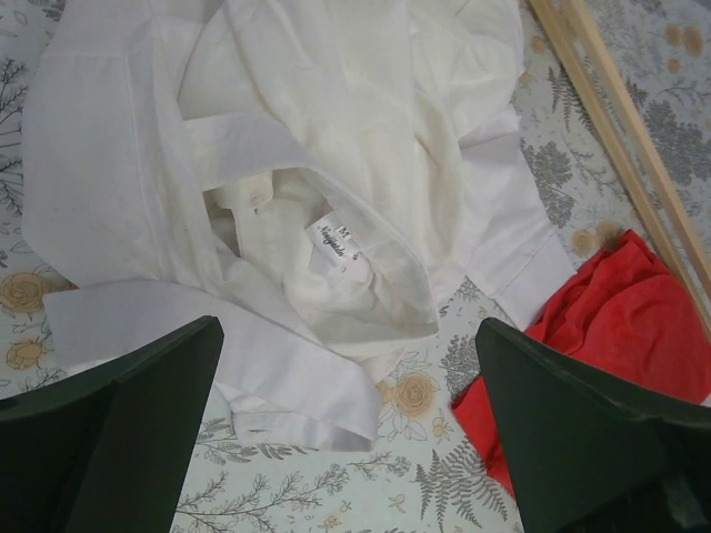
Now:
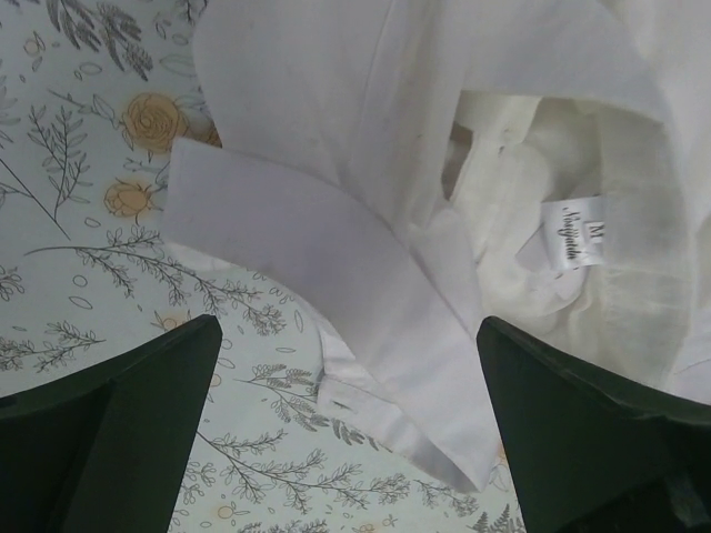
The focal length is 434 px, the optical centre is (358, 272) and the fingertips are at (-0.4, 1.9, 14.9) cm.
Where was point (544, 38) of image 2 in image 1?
[233, 145]
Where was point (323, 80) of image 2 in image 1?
[117, 220]
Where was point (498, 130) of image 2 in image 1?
[246, 201]
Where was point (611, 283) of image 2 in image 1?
[375, 259]
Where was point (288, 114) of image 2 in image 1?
[105, 250]
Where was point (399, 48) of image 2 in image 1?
[153, 184]
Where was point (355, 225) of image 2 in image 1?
[178, 299]
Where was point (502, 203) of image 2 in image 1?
[277, 241]
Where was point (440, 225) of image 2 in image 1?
[238, 274]
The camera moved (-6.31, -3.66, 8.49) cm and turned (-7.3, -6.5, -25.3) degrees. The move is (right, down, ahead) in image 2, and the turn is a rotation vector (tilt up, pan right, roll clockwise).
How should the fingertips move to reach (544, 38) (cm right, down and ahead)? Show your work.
In image 1: (233, 145)
Lens distortion: small
Corrected for the turn = (233, 145) rotated by (7.3, 6.5, 25.3) degrees = (358, 54)
Disparity in x = 358 - 544 = -186 px
Pixels from centre = 358 - 358 = 0 px
Depth = (focal length · move right - pixels from centre · move ahead) / disparity = (434 · (-6.31) - 0 · 8.49) / (-186) = (-2738.54 - 0) / (-186) = -2738.54 / (-186) = 14.7 cm
Right of the camera ≈ 6.4 cm
Down from the camera ≈ -8.1 cm
From the fingertips = (right, down, depth) - fingertips = (6.4, -8.1, 14.7) - (-0.4, 1.9, 14.9) = (6.8, -10.0, -0.2) cm
Would closing now pinch that exact spot? no
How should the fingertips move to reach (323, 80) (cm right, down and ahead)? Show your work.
In image 1: (117, 220)
Lens distortion: small
Corrected for the turn = (117, 220) rotated by (7.3, 6.5, 25.3) degrees = (225, 81)
Disparity in x = 225 - 323 = -98 px
Pixels from centre = 225 - 358 = -133 px
Depth = (focal length · move right - pixels from centre · move ahead) / disparity = (434 · (-6.31) - (-133) · 8.49) / (-98) = (-2738.54 - (-1129.17)) / (-98) = -1609.37 / (-98) = 16.4 cm
Right of the camera = (x - centre x) · depth / focal length = (323 - 358) · 16.4 / 434 = -1.3 cm
Down from the camera = (y - centre y) · depth / focal length = (80 - 272) · 16.4 / 434 = -7.3 cm
From the fingertips = (right, down, depth) - fingertips = (-1.3, -7.3, 16.4) - (-0.4, 1.9, 14.9) = (-0.9, -9.2, 1.5) cm
Would closing now pinch that exact spot? no
